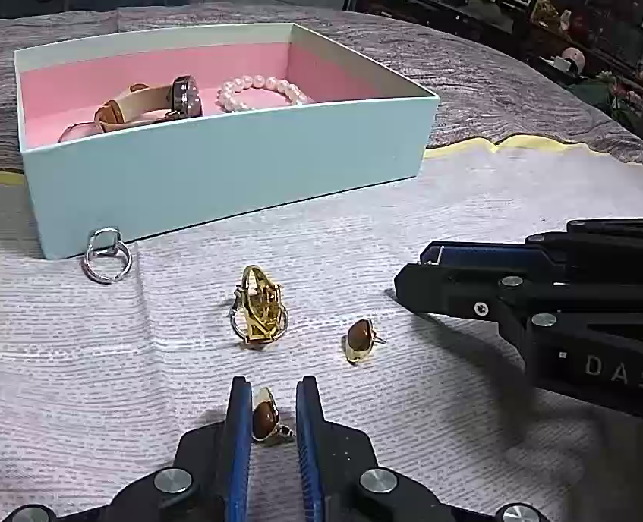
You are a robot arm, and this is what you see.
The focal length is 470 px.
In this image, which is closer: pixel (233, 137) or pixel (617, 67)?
Pixel (233, 137)
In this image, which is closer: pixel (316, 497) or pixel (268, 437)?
Pixel (316, 497)
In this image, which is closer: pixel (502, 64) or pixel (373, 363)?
Pixel (373, 363)
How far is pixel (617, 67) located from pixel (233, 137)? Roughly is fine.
493 cm
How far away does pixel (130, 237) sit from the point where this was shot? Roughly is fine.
17 cm
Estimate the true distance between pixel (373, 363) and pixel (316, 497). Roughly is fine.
8 cm
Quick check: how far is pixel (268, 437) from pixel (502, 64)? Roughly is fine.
61 cm
